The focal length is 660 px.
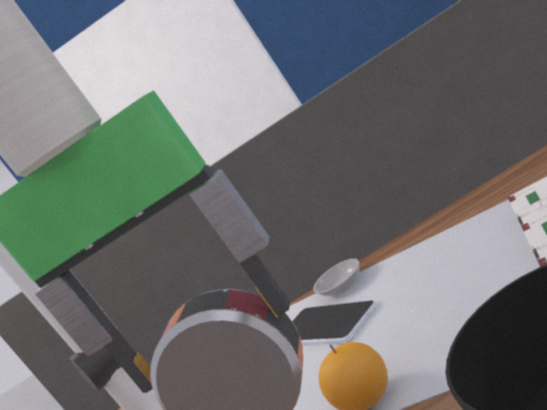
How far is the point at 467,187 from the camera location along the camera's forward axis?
48.63 inches

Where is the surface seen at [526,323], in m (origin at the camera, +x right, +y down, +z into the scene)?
(0.203, 0.095, 0.525)

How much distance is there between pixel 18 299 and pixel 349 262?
27.57 inches

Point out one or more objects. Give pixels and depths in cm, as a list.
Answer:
- bowl (337, 278): 99.9 cm
- phone (332, 322): 87.1 cm
- can (227, 355): 36.3 cm

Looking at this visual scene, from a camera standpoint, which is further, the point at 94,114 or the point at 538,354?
the point at 538,354

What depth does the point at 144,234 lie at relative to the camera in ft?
4.179

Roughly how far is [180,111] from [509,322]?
1.883 m

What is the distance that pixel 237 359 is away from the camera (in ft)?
1.190

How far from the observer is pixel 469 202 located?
0.962m

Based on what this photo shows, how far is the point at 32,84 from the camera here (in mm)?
324

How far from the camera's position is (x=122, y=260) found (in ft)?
4.229

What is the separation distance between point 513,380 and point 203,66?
187.7cm

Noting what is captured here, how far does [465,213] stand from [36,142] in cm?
72.8

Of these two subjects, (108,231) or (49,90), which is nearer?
(49,90)

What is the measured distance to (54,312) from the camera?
375mm

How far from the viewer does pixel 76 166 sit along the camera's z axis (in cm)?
34.1

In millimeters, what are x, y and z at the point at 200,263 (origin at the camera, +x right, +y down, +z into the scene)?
(-141, 113, 1287)

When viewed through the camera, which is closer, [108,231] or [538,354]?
[108,231]
